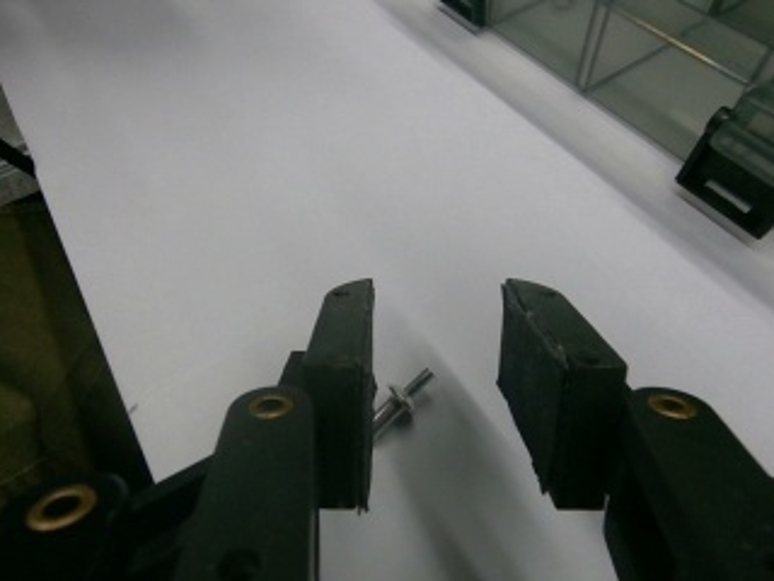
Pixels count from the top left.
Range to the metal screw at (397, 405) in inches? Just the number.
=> 4.7
